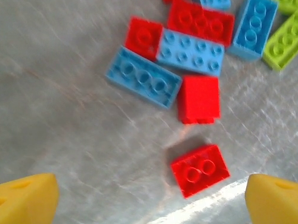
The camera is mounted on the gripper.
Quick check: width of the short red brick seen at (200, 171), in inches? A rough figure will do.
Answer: About 2 inches across.
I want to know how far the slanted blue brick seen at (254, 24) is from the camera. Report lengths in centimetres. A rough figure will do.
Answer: Somewhere near 24 centimetres.
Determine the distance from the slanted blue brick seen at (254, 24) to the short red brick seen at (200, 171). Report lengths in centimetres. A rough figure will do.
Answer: I get 16 centimetres.
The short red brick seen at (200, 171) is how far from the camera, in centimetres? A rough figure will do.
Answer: Its depth is about 21 centimetres.
